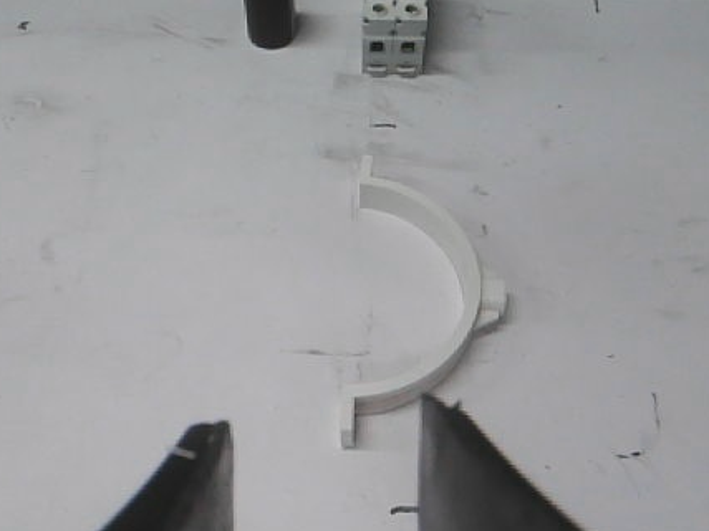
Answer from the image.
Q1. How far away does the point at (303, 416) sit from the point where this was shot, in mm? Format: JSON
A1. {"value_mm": 366}

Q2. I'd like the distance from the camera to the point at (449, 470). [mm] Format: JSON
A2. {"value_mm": 95}

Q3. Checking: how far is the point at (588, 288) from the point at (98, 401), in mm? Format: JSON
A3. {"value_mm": 238}

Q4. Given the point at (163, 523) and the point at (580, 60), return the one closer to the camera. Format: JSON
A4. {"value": "point at (163, 523)"}

